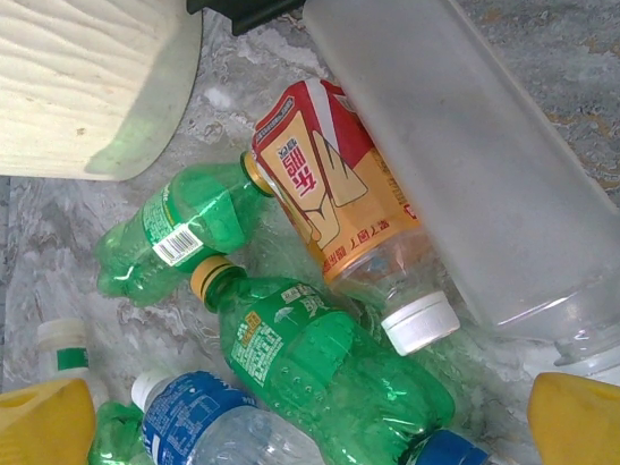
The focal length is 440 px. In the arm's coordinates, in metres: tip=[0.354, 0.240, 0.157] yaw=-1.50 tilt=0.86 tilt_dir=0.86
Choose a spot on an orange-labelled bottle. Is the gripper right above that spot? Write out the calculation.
Orange-labelled bottle: pixel (340, 208)
Spot straight below the gripper: (508, 334)
Offset right in the image ~ -0.046 m
Offset up in the image ~ 0.055 m
Image right, in the arm's axes = (cos(yaw), sin(yaw)) = (cos(-1.50), sin(-1.50)) = (0.071, -0.997)
Image up, in the arm's axes = (-sin(yaw), cos(yaw)) = (0.997, 0.071)
Move = offset right * image right + offset up * image up = -0.046 * (0.071, -0.997) + 0.055 * (0.997, 0.071) = (0.052, 0.050) m
Target = tip + move = (0.354, 0.240) + (0.052, 0.050) = (0.406, 0.290) m
Distance to move = sqrt(0.052**2 + 0.050**2) = 0.072 m
Lined up (within 0.02 m)? 0.072 >= 0.02, so no
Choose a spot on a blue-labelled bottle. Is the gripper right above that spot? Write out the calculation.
Blue-labelled bottle: pixel (187, 434)
Spot straight below the gripper: (508, 334)
Offset right in the image ~ -0.154 m
Offset up in the image ~ -0.056 m
Image right, in the arm's axes = (cos(yaw), sin(yaw)) = (cos(-1.50), sin(-1.50)) = (0.071, -0.997)
Image up, in the arm's axes = (-sin(yaw), cos(yaw)) = (0.997, 0.071)
Move = offset right * image right + offset up * image up = -0.154 * (0.071, -0.997) + (-0.056) * (0.997, 0.071) = (-0.067, 0.150) m
Target = tip + move = (0.354, 0.240) + (-0.067, 0.150) = (0.287, 0.390) m
Distance to move = sqrt((-0.067)**2 + 0.150**2) = 0.164 m
Lined up (within 0.02 m)? 0.164 >= 0.02, so no
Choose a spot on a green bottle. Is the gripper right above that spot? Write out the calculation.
Green bottle: pixel (170, 236)
Spot straight below the gripper: (508, 334)
Offset right in the image ~ -0.173 m
Offset up in the image ~ 0.055 m
Image right, in the arm's axes = (cos(yaw), sin(yaw)) = (cos(-1.50), sin(-1.50)) = (0.071, -0.997)
Image up, in the arm's axes = (-sin(yaw), cos(yaw)) = (0.997, 0.071)
Move = offset right * image right + offset up * image up = -0.173 * (0.071, -0.997) + 0.055 * (0.997, 0.071) = (0.043, 0.176) m
Target = tip + move = (0.354, 0.240) + (0.043, 0.176) = (0.397, 0.416) m
Distance to move = sqrt(0.043**2 + 0.176**2) = 0.181 m
Lined up (within 0.02 m)? 0.181 >= 0.02, so no
